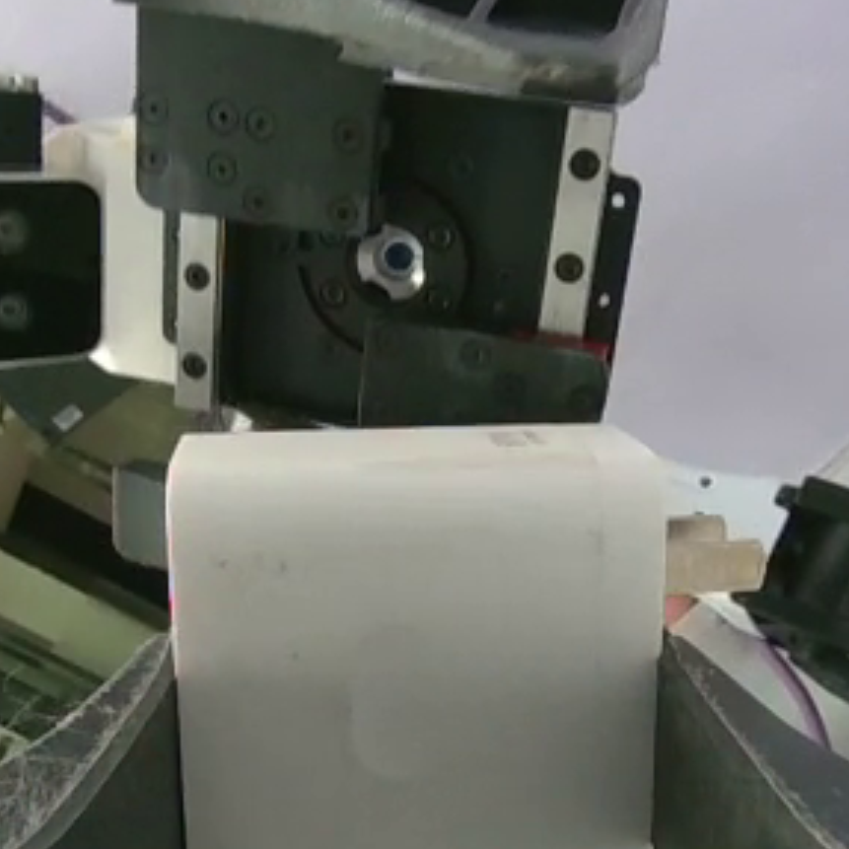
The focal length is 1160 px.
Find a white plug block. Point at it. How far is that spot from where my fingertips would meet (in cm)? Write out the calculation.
Where the fingertips would meet: at (432, 655), depth ~ 14.9 cm
White plug block: at (424, 607), depth ~ 12.8 cm
Forward = object depth - fingertip depth = 12.8 - 14.9 = -2.1 cm
Right of the fingertips ~ -0.1 cm
Down from the fingertips ~ -0.8 cm
Straight-line distance = sqrt(forward**2 + right**2 + down**2) = sqrt((-2.1)**2 + (-0.1)**2 + (-0.8)**2) = 2.2 cm
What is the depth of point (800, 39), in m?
0.671
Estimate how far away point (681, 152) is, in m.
0.732
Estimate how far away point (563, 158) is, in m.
0.224
